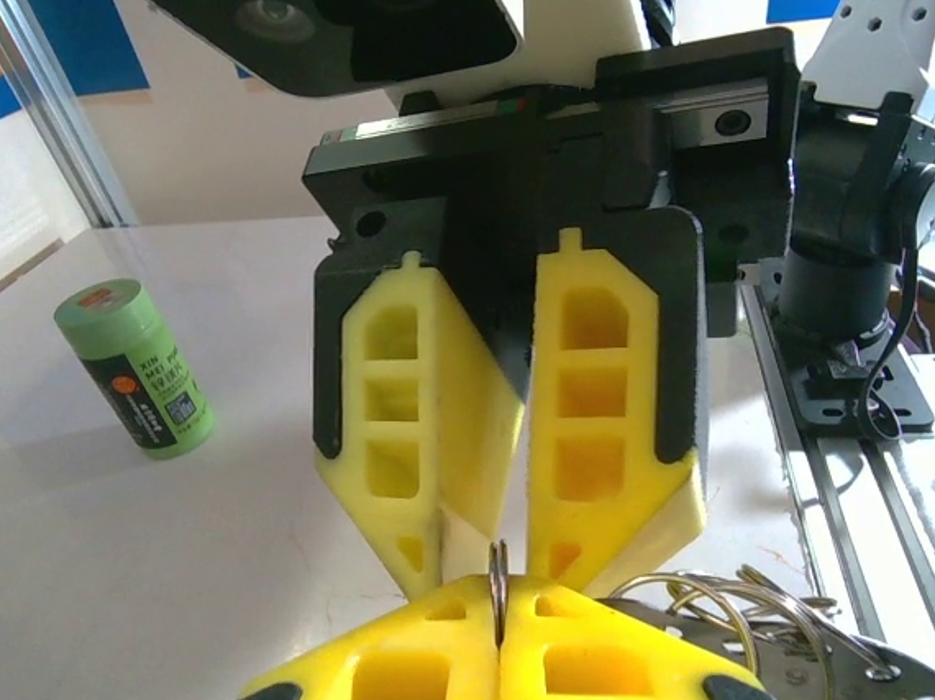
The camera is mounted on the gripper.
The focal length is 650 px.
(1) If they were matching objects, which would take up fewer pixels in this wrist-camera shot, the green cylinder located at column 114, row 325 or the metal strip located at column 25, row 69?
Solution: The metal strip
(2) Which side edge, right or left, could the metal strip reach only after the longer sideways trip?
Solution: Right
